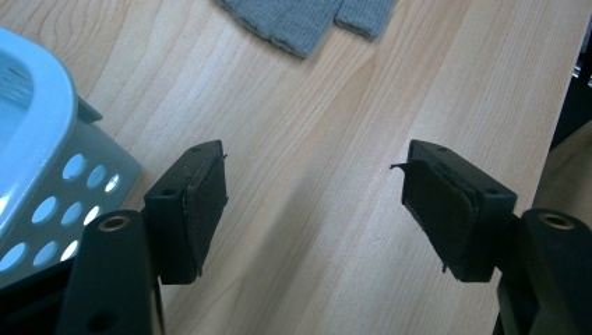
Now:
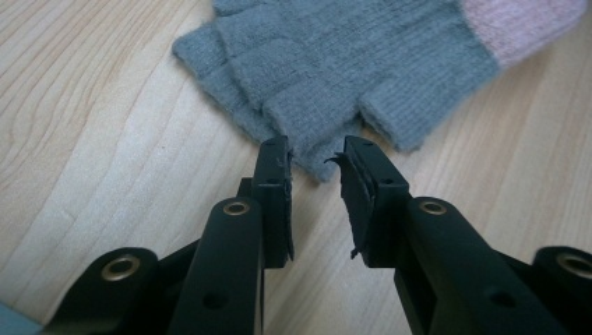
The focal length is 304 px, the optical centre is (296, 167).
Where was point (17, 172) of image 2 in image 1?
[78, 52]
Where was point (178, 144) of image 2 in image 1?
[195, 34]
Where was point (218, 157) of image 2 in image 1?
[226, 43]
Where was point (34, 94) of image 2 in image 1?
out of view
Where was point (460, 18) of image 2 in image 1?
out of view
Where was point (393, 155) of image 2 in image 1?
[360, 44]
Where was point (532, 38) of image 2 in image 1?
out of view
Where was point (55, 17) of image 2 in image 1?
out of view
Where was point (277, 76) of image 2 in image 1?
out of view
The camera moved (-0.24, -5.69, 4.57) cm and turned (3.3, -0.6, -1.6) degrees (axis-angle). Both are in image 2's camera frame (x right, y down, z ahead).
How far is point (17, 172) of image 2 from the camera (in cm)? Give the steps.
Match in image 1: (78, 52)
Lens distortion: small
With the camera's turn undone = (78, 52) rotated by (-3.3, 0.6, 1.6) degrees = (90, 67)
Parallax in y = 67 − 172 = -105 px
Pixels from centre = 67 − 167 = -100 px
Depth = (focal length × move down − pixels from centre × move ahead) ÷ parallax = (304 × (-5.69) − (-100) × 4.57) ÷ (-105) = (-1729.76 − (-457)) ÷ (-105) = -1272.76 ÷ (-105) = 12.1 cm
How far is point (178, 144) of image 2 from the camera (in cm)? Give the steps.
Match in image 1: (195, 34)
Lens distortion: small
With the camera's turn undone = (195, 34) rotated by (-3.3, 0.6, 1.6) degrees = (204, 52)
Parallax in y = 52 − 144 = -92 px
Pixels from centre = 52 − 167 = -115 px
Depth = (focal length × move down − pixels from centre × move ahead) ÷ parallax = (304 × (-5.69) − (-115) × 4.57) ÷ (-92) = (-1729.76 − (-525.55)) ÷ (-92) = -1204.21 ÷ (-92) = 13.1 cm
